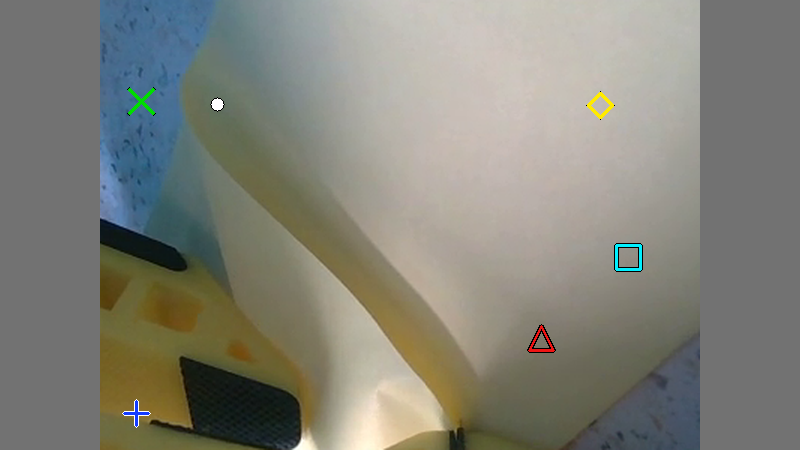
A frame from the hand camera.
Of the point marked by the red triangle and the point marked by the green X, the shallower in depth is the point marked by the red triangle.
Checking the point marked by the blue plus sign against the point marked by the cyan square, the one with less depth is the point marked by the cyan square.
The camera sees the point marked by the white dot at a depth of 0.118 m.
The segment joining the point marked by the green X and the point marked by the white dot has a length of 0.032 m.
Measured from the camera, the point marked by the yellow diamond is 0.064 m away.
